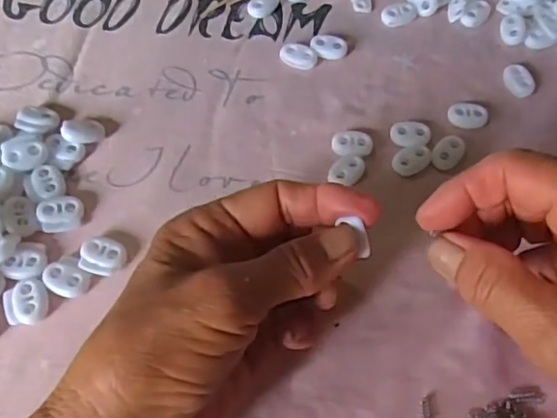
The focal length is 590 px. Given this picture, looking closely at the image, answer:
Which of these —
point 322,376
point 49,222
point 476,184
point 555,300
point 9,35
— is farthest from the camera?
point 9,35

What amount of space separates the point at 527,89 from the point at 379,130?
9.3 centimetres

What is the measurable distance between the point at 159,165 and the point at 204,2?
0.122 meters

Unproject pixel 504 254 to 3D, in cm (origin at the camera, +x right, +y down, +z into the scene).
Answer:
(8.4, 1.7, 21.6)

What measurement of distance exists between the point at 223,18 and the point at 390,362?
0.233 meters

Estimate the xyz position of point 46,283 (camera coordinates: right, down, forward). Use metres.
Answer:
(-0.110, 0.036, 0.288)

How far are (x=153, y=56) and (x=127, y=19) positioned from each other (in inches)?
1.39

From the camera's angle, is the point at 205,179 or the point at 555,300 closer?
the point at 555,300

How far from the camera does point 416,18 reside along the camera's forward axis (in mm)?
372

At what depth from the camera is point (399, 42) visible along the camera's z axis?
1.198 feet

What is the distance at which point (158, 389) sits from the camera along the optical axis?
19.1 centimetres

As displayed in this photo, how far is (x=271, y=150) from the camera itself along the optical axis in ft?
1.081

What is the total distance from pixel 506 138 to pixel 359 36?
10.9 cm

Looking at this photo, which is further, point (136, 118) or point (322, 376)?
point (136, 118)

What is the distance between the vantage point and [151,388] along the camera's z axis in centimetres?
19.1

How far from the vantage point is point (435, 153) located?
32.1 cm

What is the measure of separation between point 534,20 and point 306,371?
259 millimetres

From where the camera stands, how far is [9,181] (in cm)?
31.1

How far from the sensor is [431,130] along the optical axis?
0.332 metres

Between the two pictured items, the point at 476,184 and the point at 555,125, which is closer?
the point at 476,184

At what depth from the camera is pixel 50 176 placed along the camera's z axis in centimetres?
31.7

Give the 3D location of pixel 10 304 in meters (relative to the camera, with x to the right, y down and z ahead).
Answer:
(-0.126, 0.045, 0.284)

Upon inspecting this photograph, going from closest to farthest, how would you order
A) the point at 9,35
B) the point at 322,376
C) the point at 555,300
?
the point at 555,300
the point at 322,376
the point at 9,35
